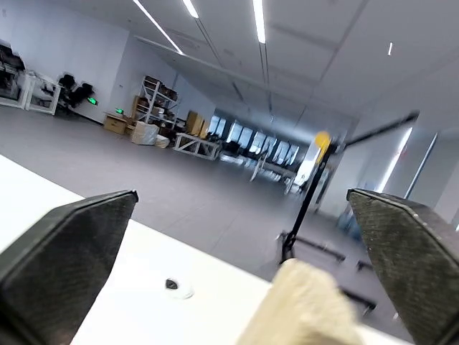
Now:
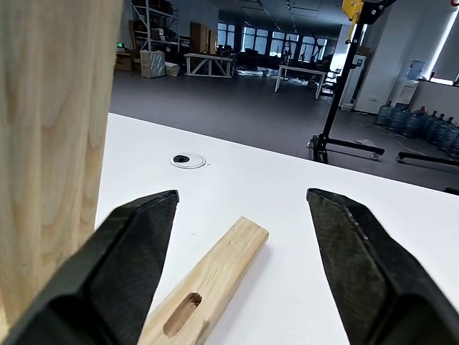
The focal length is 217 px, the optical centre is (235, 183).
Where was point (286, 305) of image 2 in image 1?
out of view
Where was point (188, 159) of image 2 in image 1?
[177, 285]
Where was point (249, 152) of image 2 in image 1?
[235, 280]
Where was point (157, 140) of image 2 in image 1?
[148, 253]
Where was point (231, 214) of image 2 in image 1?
out of view
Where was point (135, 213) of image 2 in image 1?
on the gripper
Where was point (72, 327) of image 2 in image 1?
on the gripper
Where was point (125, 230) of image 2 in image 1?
on the gripper
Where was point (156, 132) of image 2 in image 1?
[148, 241]
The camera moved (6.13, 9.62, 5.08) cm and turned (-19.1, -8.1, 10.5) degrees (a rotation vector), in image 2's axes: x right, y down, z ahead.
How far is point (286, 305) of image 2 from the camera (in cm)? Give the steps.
Match in image 1: out of view, so can't triangulate
Depth: about 18.2 cm
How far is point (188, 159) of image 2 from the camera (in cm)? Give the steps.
Match in image 1: (177, 285)
Lens distortion: small
With the camera's turn undone = (177, 285) rotated by (19.1, 8.1, -10.5) degrees = (224, 210)
Shift in y = 210 - 159 = 51 px
Pixels from centre = 210 - 183 = 27 px
Depth = (focal length * move down - pixels from centre * move ahead) / shift = (217 * 9.62 - 27 * 5.08) / 51 = (2087.54 - 137.16) / 51 = 1950.38 / 51 = 38.2 cm
